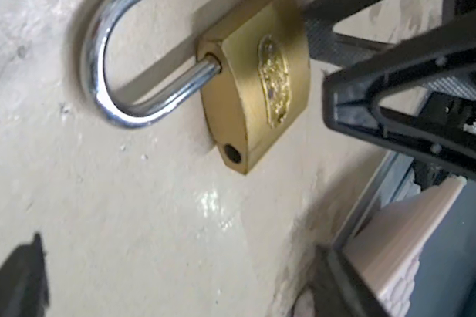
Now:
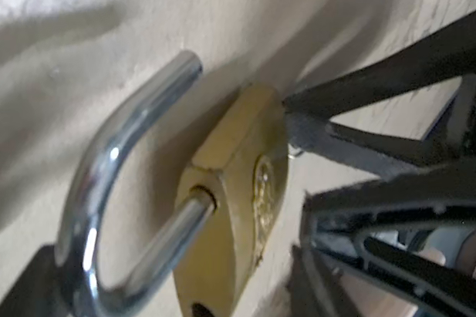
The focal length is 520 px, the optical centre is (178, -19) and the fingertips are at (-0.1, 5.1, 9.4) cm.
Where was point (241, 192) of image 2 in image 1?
[243, 58]
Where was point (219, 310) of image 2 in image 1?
[242, 150]
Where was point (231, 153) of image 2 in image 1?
[233, 29]
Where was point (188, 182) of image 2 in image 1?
[202, 53]
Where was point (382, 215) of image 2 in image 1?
[392, 76]
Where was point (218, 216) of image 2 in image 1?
[225, 74]
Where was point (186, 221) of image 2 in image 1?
[194, 71]
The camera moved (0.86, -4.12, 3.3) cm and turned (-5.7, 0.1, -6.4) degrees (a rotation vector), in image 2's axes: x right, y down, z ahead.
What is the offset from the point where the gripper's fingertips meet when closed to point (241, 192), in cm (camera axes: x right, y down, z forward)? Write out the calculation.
In image 1: (243, 58)
Lens distortion: small
Corrected for the turn = (243, 58) rotated by (5.7, -0.1, 6.4) degrees = (235, 12)
Shift in y = 12 − 192 = -180 px
Pixels from centre = 12 − (-19) = 31 px
Depth = (focal length × move down − pixels from centre × move ahead) ÷ shift = (520 × (-4.12) − 31 × 3.3) ÷ (-180) = (-2142.4 − 102.3) ÷ (-180) = -2244.7 ÷ (-180) = 12.5 cm
Right of the camera ≈ 1.5 cm
Down from the camera ≈ 4.7 cm
Offset = (right, down, depth) − fingertips = (1.5, 4.7, 12.5) − (-0.1, 5.1, 9.4) = (1.6, -0.4, 3.1) cm
Is that point where the fingertips would close? no
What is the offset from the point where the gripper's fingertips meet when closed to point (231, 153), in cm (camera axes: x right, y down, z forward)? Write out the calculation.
In image 1: (233, 29)
Lens distortion: small
Corrected for the turn = (233, 29) rotated by (5.7, -0.1, 6.4) degrees = (229, -17)
Shift in y = -17 − 153 = -170 px
Pixels from centre = -17 − (-19) = 2 px
Depth = (focal length × move down − pixels from centre × move ahead) ÷ shift = (520 × (-4.12) − 2 × 3.3) ÷ (-170) = (-2142.4 − 6.6) ÷ (-170) = -2149 ÷ (-170) = 12.6 cm
Right of the camera ≈ 1.3 cm
Down from the camera ≈ 3.9 cm
Offset = (right, down, depth) − fingertips = (1.3, 3.9, 12.6) − (-0.1, 5.1, 9.4) = (1.4, -1.2, 3.2) cm
Is that point where the fingertips would close? no
